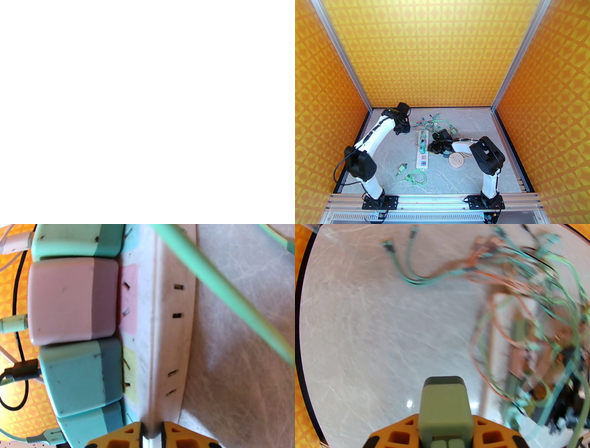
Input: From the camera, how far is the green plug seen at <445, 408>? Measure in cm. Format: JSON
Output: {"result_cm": 6.9}
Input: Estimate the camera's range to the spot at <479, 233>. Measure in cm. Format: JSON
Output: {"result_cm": 23.5}
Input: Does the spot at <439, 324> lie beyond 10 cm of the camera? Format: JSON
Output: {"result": true}
